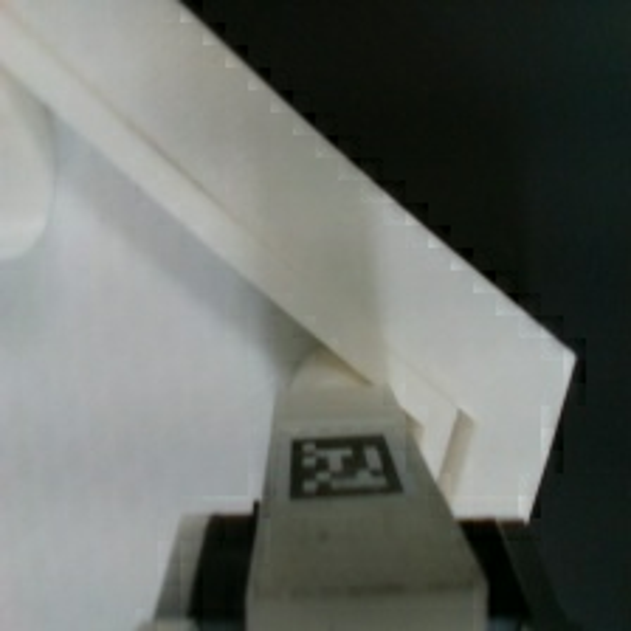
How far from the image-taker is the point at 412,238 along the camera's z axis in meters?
0.12

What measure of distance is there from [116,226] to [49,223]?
22mm

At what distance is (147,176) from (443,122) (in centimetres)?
8.9

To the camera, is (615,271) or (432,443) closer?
(432,443)

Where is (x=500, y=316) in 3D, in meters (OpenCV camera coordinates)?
(0.048, 0.001, 0.119)

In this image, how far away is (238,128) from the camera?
0.11 m

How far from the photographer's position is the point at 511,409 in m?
0.12

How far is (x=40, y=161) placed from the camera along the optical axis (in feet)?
0.44

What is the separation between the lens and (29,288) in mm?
145

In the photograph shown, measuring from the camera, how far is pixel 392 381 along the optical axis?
12.0cm

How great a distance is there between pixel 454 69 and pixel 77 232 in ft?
0.41

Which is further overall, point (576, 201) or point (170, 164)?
point (576, 201)

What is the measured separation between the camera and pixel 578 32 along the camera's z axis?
13.9 cm

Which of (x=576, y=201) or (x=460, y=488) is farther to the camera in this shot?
(x=576, y=201)

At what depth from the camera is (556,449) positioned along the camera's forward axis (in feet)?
0.49

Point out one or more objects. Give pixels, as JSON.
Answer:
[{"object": "leg", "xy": [345, 466]}]

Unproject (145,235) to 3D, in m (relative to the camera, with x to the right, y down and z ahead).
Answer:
(-0.056, -0.014, 0.143)

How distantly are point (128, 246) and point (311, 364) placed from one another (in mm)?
63
